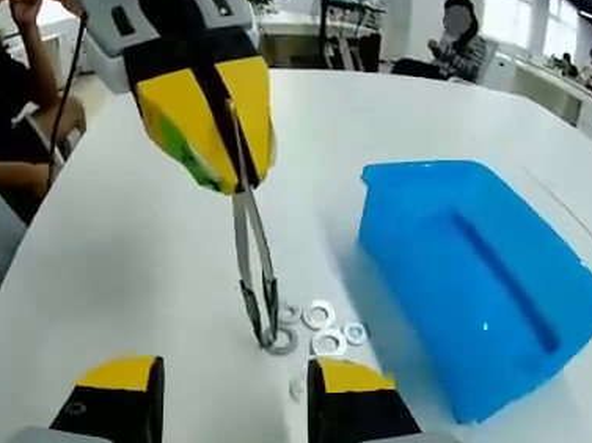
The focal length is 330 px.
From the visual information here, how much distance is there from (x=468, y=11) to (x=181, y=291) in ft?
7.703

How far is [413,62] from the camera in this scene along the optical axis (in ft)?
6.186

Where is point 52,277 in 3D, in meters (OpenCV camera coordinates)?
(-0.159, 0.039, 0.174)

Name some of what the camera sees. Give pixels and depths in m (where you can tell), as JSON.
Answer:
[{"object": "tweezers", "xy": [250, 252]}, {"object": "container", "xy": [476, 278], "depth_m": 0.212}, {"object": "washer", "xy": [283, 340], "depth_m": 0.168}]

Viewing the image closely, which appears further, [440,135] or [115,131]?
[440,135]

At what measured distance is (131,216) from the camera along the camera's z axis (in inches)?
9.25

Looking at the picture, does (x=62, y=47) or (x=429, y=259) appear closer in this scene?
(x=429, y=259)

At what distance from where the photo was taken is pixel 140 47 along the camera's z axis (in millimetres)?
103

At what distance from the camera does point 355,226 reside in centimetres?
25.0

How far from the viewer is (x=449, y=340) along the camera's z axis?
5.70 inches

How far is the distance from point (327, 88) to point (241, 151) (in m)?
0.498

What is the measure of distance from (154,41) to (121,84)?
0.021m

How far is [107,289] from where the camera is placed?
6.94 inches

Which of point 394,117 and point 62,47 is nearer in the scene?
point 394,117

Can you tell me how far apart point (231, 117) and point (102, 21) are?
0.245 feet

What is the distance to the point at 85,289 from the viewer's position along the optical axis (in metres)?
0.173

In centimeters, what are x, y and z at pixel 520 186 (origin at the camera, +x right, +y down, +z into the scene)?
(28.0, -3.9, 34.0)

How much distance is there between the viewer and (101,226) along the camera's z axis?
0.220m
